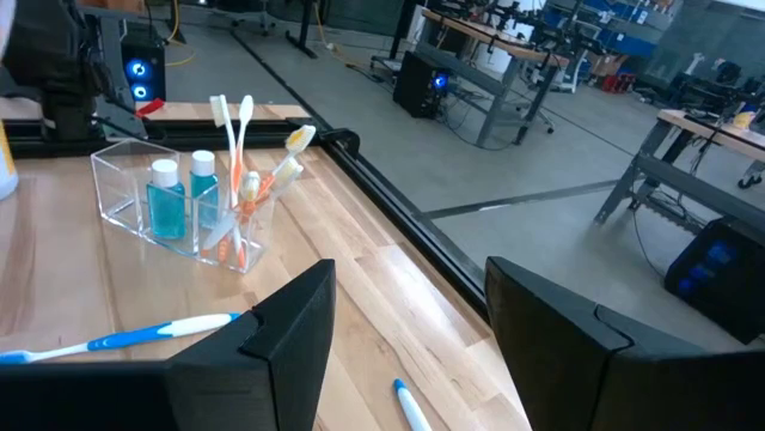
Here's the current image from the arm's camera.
The axial distance from the jaws to the mouthwash bottle at <164, 198> is 27.5 centimeters.
With respect to the fingers, the mouthwash bottle at <164, 198> is located on the left.
